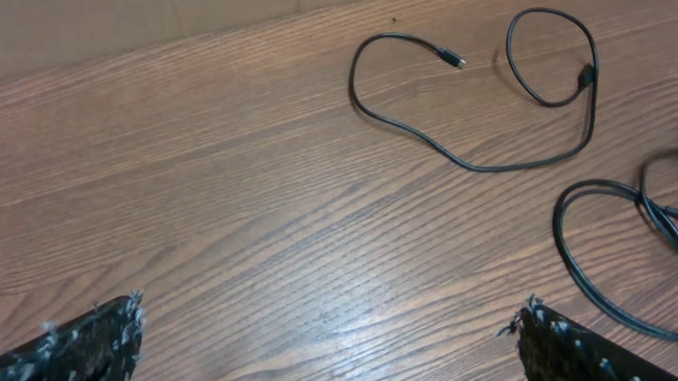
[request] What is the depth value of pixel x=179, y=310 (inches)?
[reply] 13 inches
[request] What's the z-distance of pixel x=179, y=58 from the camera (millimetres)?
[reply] 451 millimetres
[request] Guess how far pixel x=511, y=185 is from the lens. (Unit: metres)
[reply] 0.40 metres
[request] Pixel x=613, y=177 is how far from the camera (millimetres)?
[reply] 414 millimetres
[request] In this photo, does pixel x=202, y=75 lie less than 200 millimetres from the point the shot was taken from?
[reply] nope
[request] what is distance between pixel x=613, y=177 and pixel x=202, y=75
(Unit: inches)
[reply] 18 inches
